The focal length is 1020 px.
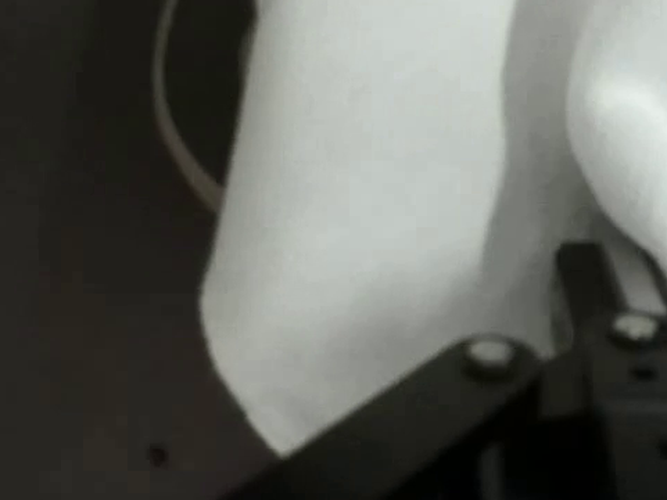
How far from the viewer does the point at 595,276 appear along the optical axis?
0.491 ft

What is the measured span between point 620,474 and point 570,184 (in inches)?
2.68

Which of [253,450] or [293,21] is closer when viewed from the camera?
[293,21]

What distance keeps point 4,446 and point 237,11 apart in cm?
8.1

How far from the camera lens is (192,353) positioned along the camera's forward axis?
0.18m

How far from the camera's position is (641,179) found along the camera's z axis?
143 millimetres

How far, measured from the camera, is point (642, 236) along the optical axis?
145 mm

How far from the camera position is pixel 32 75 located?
16.1cm

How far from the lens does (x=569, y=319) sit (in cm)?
14.1

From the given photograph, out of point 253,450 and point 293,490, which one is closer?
point 293,490

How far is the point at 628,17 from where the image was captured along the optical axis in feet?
0.46

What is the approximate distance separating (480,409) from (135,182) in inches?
3.07

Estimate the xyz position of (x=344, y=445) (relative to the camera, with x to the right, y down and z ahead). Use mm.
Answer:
(1, 20, 108)

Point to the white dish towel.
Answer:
(405, 61)

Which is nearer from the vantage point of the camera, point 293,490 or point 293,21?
point 293,490

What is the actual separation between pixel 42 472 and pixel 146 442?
0.02m

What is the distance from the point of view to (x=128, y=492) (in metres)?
0.18

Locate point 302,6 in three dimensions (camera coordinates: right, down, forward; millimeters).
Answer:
(-4, -36, 150)
